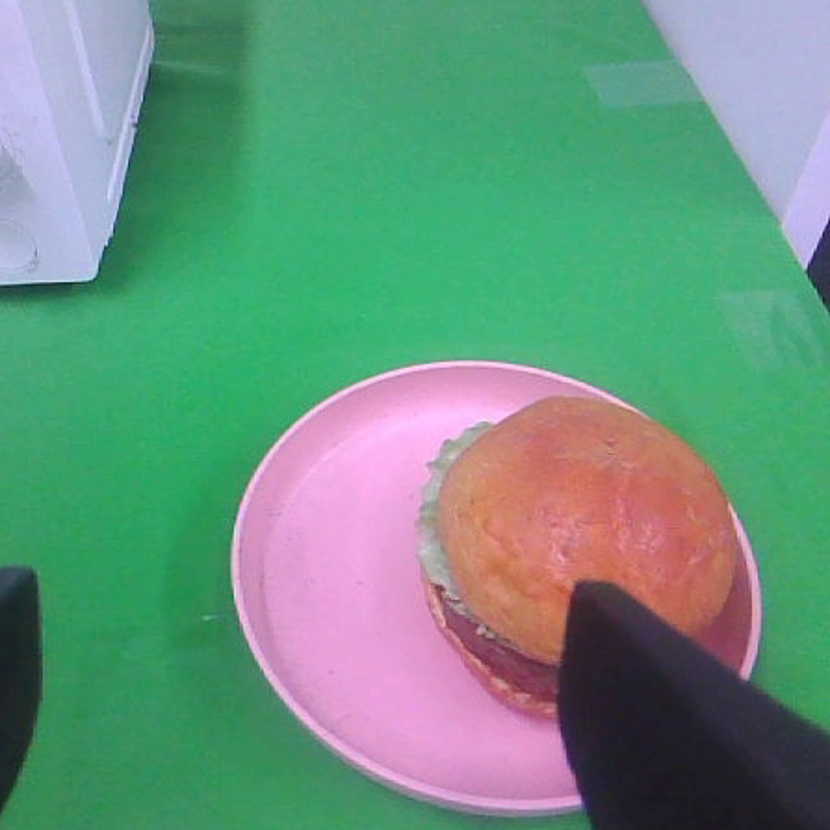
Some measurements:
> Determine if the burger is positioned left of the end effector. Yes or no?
No.
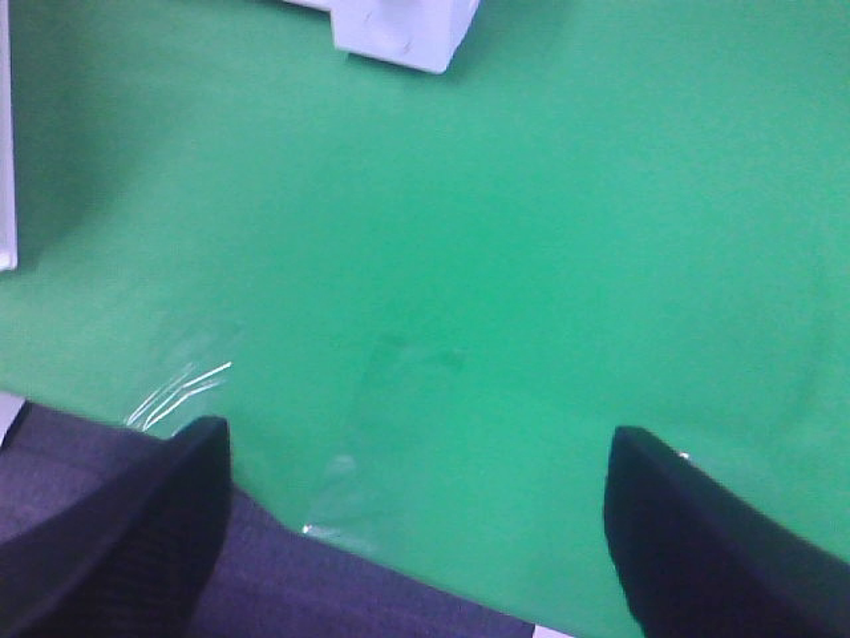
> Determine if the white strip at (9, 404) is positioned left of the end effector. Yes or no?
Yes.
